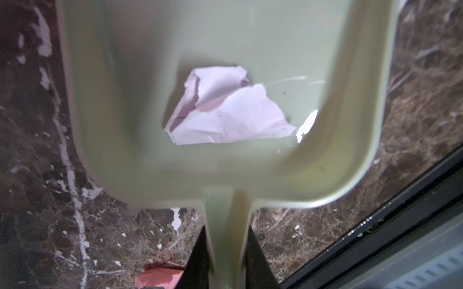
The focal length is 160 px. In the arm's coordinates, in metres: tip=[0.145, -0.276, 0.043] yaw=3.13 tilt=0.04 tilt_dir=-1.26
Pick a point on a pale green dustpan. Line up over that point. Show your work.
Pale green dustpan: pixel (225, 50)
Where the gripper would land: (226, 189)
Error right in the picture ~ 0.000 m
Error up in the picture ~ 0.089 m
Picture right, in the arm's axes = (cos(yaw), sin(yaw)) = (cos(3.13), sin(3.13)) = (-1.000, 0.012)
Picture up, in the arm's axes = (-sin(yaw), cos(yaw)) = (-0.012, -1.000)
Move = error right * picture right + error up * picture up = 0.000 * (-1.000, 0.012) + 0.089 * (-0.012, -1.000) = (-0.001, -0.089) m
Target = tip + move = (0.145, -0.276) + (-0.001, -0.089) = (0.144, -0.365) m
Length of the move = sqrt((-0.001)**2 + (-0.089)**2) = 0.089 m
Already lined up (within 0.02 m)? 0.089 >= 0.02, so no
